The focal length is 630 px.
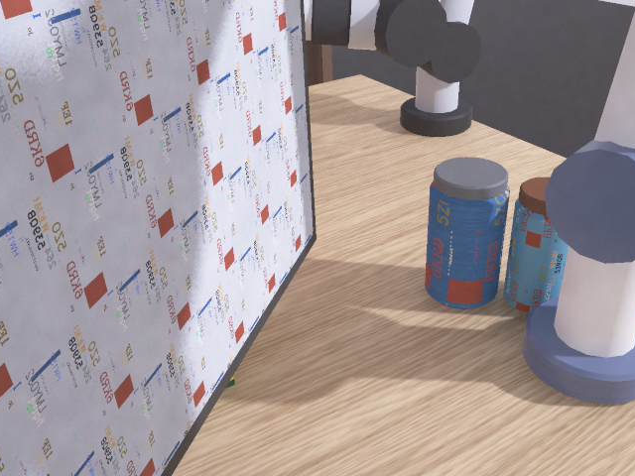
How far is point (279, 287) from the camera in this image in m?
0.466

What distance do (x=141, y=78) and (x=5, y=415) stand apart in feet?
0.461

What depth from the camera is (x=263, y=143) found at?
0.403m

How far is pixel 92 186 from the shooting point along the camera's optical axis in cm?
24.7

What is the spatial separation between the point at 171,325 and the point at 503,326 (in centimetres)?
42.7

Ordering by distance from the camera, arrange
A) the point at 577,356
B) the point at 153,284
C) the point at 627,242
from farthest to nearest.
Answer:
the point at 577,356
the point at 627,242
the point at 153,284

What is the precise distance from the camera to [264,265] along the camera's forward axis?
1.416ft

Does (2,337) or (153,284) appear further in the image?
(153,284)

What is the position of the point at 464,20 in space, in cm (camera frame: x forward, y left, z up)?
(102.4, -24.0, 35.4)

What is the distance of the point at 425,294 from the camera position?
2.311ft

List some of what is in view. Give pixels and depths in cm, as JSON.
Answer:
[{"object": "jar", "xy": [465, 231], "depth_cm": 62.1}]

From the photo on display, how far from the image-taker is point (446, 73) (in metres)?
1.037

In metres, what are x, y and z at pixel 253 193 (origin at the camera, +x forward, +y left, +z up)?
(0.398, 0.040, 0.028)

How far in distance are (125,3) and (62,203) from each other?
84mm

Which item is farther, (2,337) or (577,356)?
(577,356)

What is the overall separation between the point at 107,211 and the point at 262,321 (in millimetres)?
202

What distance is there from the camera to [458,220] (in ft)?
2.027

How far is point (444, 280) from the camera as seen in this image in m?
0.662
